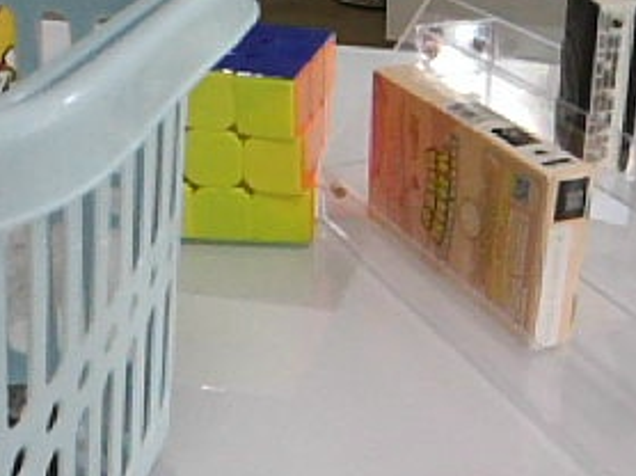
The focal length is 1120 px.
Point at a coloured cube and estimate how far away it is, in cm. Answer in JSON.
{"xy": [261, 108], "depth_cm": 53.9}
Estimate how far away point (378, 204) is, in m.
0.591
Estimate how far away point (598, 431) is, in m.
0.452
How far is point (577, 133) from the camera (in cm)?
49.0
